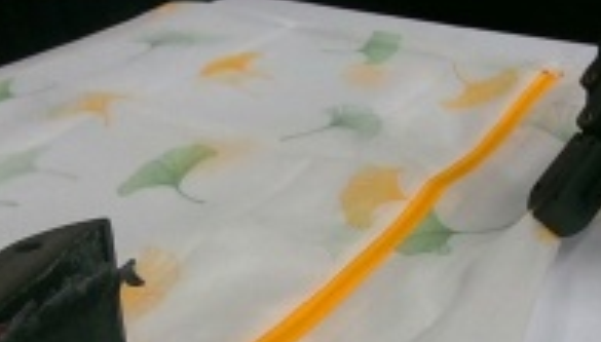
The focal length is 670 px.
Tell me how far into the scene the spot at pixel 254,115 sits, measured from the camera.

423 millimeters

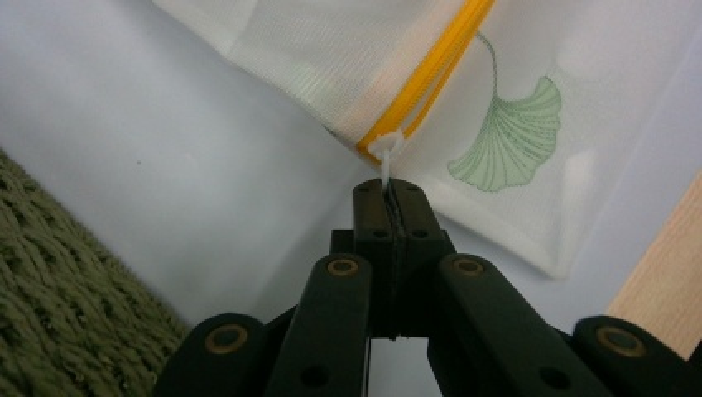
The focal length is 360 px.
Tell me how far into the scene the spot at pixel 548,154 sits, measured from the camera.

142 millimeters

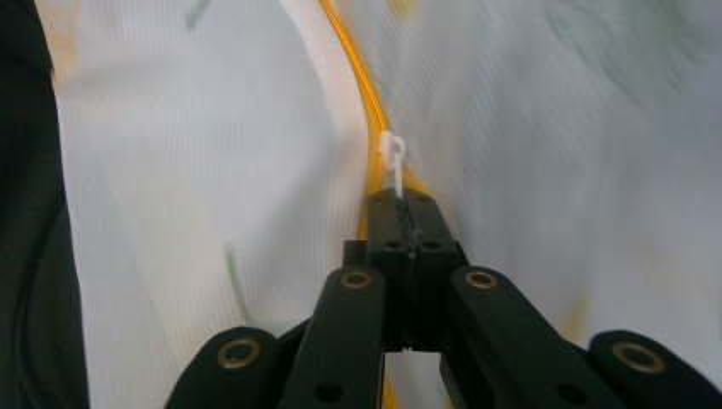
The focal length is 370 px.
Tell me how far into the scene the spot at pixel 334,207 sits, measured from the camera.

141 millimeters

